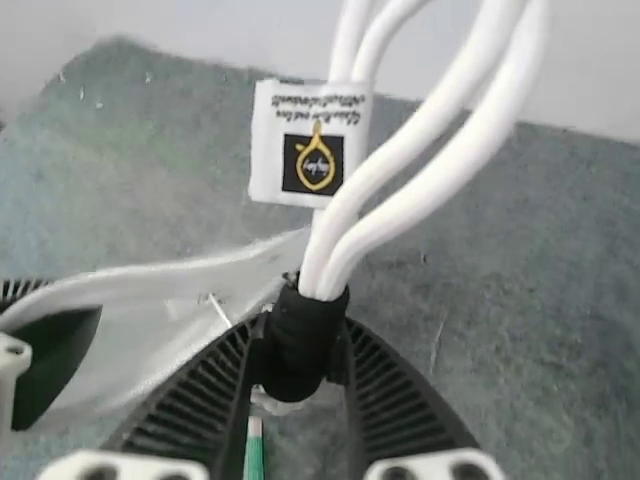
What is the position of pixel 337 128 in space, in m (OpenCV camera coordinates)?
(0.002, -0.026, 0.104)

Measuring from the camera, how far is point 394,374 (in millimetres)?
102

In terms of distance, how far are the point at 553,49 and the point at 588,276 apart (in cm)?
18.8

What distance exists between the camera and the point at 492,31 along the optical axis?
0.273 ft

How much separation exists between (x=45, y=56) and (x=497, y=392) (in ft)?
2.775

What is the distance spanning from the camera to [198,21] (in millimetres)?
535

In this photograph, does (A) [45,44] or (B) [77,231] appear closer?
(B) [77,231]

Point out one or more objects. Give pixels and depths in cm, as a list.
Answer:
- tag (308,143): 10.7 cm

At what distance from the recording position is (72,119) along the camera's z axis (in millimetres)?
560

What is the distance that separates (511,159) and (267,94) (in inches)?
14.26

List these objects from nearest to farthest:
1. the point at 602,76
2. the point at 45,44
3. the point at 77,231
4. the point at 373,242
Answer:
1. the point at 373,242
2. the point at 602,76
3. the point at 77,231
4. the point at 45,44

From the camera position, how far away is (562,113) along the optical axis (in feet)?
1.372

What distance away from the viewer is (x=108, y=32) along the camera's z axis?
0.628 m

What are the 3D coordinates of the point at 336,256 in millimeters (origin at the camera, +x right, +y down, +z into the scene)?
(2, 4, 107)

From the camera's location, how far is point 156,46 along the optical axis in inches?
24.04

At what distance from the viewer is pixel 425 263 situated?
370 mm

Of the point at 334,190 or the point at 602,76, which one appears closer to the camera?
the point at 334,190

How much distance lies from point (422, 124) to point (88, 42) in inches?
29.03
